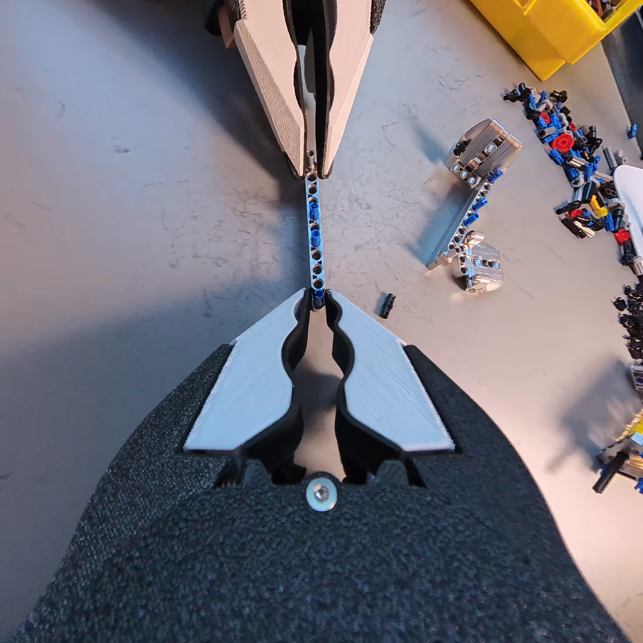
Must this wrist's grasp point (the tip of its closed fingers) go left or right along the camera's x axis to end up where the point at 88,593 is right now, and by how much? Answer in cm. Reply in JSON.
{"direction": "left", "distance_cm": 3.5}

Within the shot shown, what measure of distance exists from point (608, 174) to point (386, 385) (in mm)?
370

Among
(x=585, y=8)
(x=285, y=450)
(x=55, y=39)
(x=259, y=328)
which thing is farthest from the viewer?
(x=585, y=8)

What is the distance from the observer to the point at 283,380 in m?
0.08

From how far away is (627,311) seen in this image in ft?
0.76

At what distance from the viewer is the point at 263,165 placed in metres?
0.17

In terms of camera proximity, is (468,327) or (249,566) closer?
(249,566)

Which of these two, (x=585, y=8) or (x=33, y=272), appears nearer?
(x=33, y=272)

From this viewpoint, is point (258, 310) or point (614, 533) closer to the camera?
point (258, 310)

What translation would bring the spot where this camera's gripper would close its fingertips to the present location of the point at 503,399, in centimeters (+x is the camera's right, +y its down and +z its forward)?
(12.0, 6.6, 2.5)

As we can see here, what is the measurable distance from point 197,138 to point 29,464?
176 mm

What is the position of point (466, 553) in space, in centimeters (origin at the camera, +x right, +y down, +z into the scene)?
(2.4, 3.8, 4.4)

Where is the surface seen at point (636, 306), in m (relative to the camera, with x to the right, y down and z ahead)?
(0.272, -0.013, 0.233)

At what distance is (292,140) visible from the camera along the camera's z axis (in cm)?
14.1

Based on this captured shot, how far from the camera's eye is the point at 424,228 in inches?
7.48

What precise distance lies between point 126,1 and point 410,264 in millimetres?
235

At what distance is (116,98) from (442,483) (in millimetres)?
227

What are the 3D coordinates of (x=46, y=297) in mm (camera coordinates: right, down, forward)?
(-122, -11, 120)

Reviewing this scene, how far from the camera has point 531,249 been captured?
0.22 m

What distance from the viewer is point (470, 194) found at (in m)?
0.21

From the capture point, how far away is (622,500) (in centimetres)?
18.6

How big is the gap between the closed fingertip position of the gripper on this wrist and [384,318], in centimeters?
4.3

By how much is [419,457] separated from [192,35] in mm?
259

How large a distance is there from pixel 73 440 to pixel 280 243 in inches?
5.16

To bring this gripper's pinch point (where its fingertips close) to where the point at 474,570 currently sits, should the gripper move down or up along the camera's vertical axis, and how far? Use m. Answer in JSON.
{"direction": "down", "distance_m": 0.054}

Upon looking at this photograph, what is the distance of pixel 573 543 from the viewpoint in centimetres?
16.8

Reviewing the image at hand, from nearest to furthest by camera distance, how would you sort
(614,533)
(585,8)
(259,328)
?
(259,328), (614,533), (585,8)
